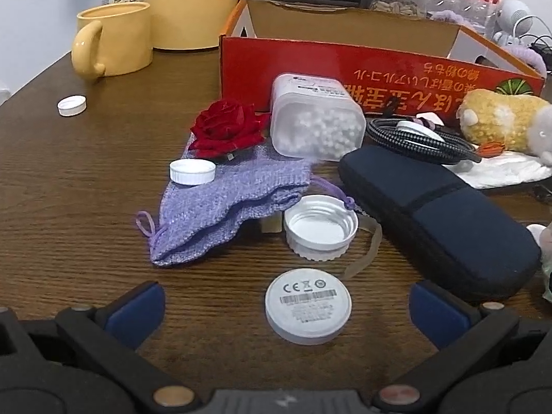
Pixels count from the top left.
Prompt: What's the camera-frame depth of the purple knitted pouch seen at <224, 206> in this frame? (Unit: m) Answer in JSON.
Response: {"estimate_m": 0.181}

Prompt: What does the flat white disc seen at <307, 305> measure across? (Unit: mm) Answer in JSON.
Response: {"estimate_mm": 41}

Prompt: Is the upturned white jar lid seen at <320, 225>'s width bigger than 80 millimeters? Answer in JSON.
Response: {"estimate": false}

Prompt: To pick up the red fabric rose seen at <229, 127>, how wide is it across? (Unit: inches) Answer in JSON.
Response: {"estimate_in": 2.0}

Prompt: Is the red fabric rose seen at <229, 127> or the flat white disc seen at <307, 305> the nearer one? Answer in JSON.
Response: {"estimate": "flat white disc"}

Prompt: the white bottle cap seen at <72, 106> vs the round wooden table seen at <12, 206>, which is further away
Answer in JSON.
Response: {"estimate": "white bottle cap"}

